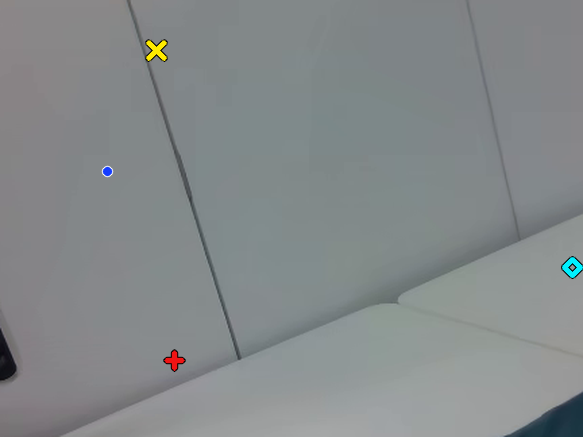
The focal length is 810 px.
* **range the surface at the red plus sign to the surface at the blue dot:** 208 mm
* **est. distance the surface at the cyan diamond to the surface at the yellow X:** 479 mm
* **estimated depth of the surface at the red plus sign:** 853 mm
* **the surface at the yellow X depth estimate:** 824 mm
